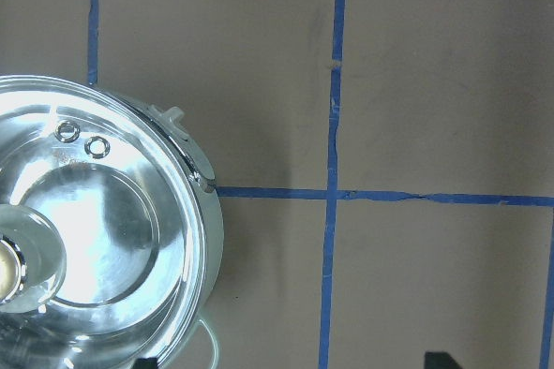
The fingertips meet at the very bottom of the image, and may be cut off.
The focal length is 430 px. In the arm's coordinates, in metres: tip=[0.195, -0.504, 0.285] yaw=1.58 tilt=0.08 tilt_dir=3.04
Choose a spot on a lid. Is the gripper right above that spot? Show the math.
Lid: at (49, 145)
Where the gripper would land: (266, 260)
Offset right in the picture ~ -0.186 m
Offset up in the picture ~ 0.111 m
Picture right, in the arm's axes = (cos(yaw), sin(yaw)) = (cos(1.58), sin(1.58)) = (-0.009, 1.000)
Picture up, in the arm's axes = (-sin(yaw), cos(yaw)) = (-1.000, -0.009)
Move = offset right * picture right + offset up * picture up = -0.186 * (-0.009, 1.000) + 0.111 * (-1.000, -0.009) = (-0.109, -0.187) m
Goal = tip + move = (0.195, -0.504) + (-0.109, -0.187) = (0.086, -0.691) m
Distance to move = sqrt((-0.109)**2 + (-0.187)**2) = 0.216 m
Lined up (within 0.02 m)? 0.216 >= 0.02, so no
